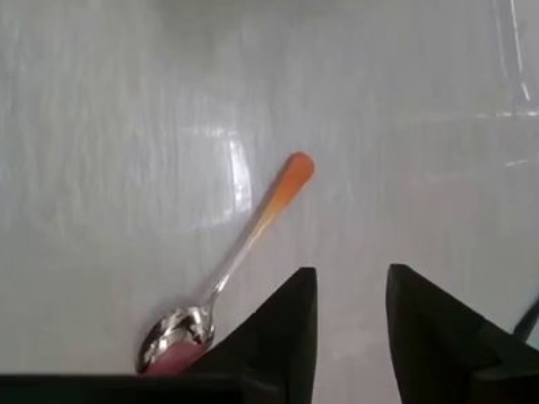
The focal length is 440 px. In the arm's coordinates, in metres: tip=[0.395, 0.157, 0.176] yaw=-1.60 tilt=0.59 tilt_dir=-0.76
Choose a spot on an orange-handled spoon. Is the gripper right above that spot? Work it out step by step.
Orange-handled spoon: pixel (238, 259)
Where the gripper would land: (205, 258)
Offset right in the picture ≈ 0.021 m
Offset up in the picture ≈ 0.000 m
Picture right, in the arm's axes = (cos(yaw), sin(yaw)) = (cos(-1.60), sin(-1.60)) = (-0.029, -1.000)
Picture up, in the arm's axes = (-sin(yaw), cos(yaw)) = (1.000, -0.029)
Move = offset right × picture right + offset up × picture up = 0.021 × (-0.029, -1.000) + 0.000 × (1.000, -0.029) = (-0.001, -0.021) m
Target = tip + move = (0.395, 0.157) + (-0.001, -0.021) = (0.394, 0.136) m
Length of the move = √((-0.001)² + (-0.021)²) = 0.021 m
Lined up (within 0.02 m)? 0.021 ≥ 0.02, so no
